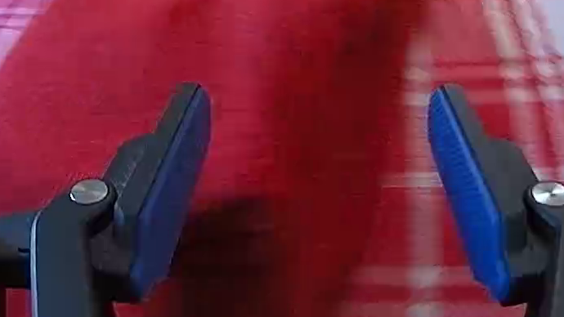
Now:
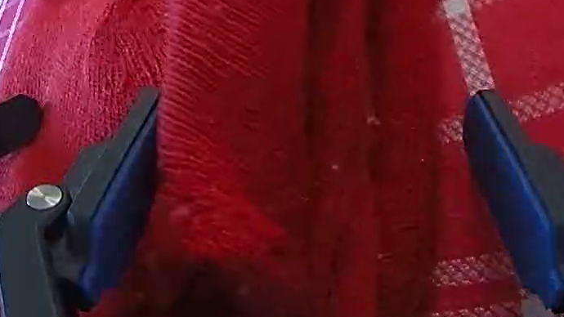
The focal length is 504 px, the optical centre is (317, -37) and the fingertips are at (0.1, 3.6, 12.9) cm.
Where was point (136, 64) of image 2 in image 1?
[162, 68]
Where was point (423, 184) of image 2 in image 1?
[368, 213]
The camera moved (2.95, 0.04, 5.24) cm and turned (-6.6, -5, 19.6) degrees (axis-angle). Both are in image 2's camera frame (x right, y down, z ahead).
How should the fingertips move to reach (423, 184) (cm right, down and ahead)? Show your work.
In image 1: (368, 213)
Lens distortion: too large to triangulate
Estimated depth ≈ 11.5 cm
Right of the camera ≈ 2.7 cm
Down from the camera ≈ 5.5 cm
From the fingertips = (right, down, depth) - fingertips = (2.7, 5.5, 11.5) - (0.1, 3.6, 12.9) = (2.6, 1.9, -1.4) cm
Between the fingers? maybe
